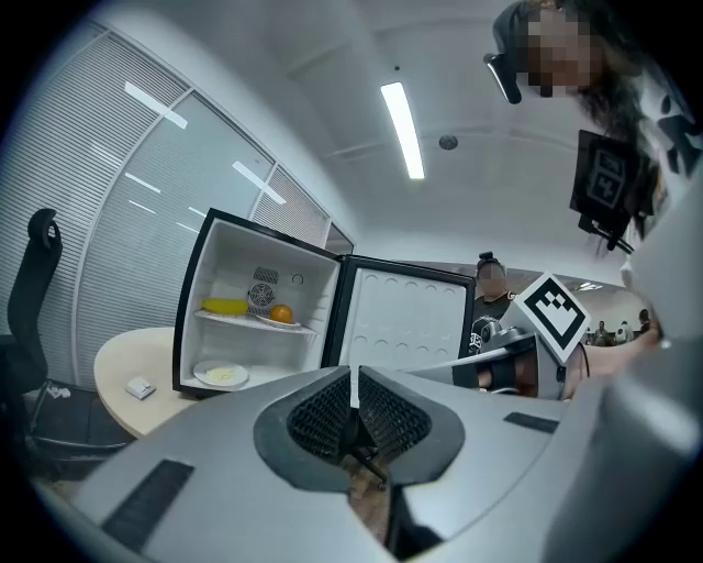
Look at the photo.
Estimate the true distance between the orange at (282, 313) and the banana at (225, 307). Round it.
Answer: 18 centimetres
How far into the scene is pixel (483, 177), counting from the camera? Round it.
Answer: 194 centimetres
Quick one: depth of the banana at (225, 307)? Round it.
Answer: 42 centimetres
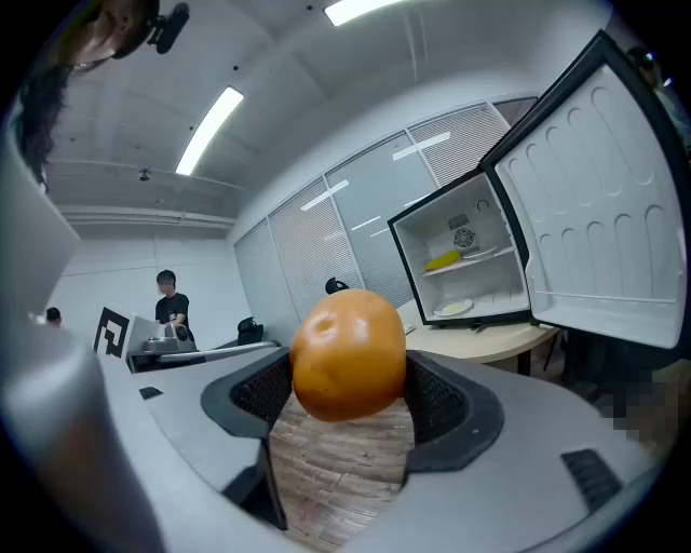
Estimate the true distance between pixel (242, 319) and the orange at (348, 353). Round it.
Answer: 326 centimetres
How far into the scene is the orange at (348, 353), counting from the camera? Round it.
Answer: 7 centimetres
Quick one: depth of pixel (242, 319)? Round it.
Answer: 261 centimetres
